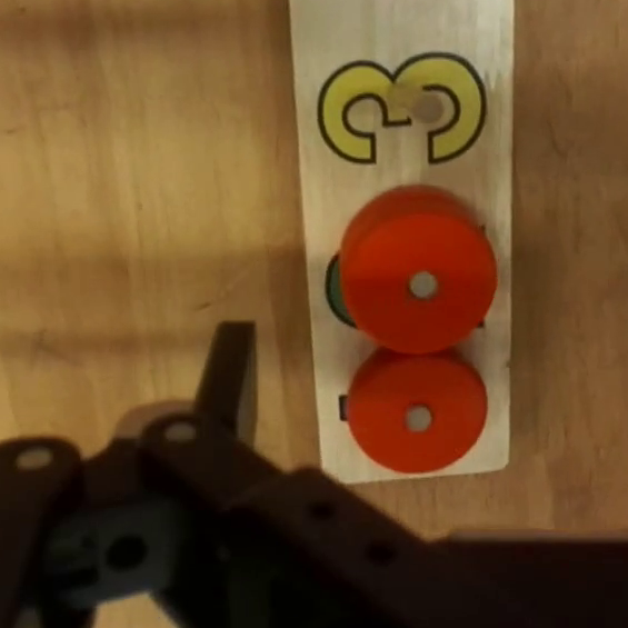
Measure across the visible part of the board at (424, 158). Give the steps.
Physical size ≈ 5.6 cm
Endpoints: (299, 158), (511, 158)
Size in pixels = 511 - 299 = 212 px
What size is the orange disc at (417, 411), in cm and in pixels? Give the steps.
Physical size ≈ 3.7 cm
Endpoints: (345, 409), (485, 414)
Size in pixels = √((485 - 345)² + (414 - 409)²) = 140 px
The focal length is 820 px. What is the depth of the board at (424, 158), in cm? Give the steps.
Distance from the camera = focal length × physical size / size in pixels = 820 × 5.6 / 212 = 21.7 cm
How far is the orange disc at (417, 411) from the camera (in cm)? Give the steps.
Distance from the camera = focal length × physical size / size in pixels = 820 × 3.7 / 140 = 21.7 cm
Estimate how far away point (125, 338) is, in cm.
22.6
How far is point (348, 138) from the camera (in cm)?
21.2
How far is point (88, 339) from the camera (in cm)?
22.5
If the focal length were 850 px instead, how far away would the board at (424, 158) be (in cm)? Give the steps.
Distance from the camera = focal length × physical size / size in pixels = 850 × 5.6 / 212 = 22.5 cm
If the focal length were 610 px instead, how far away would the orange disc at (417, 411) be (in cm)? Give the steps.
Distance from the camera = focal length × physical size / size in pixels = 610 × 3.7 / 140 = 16.1 cm
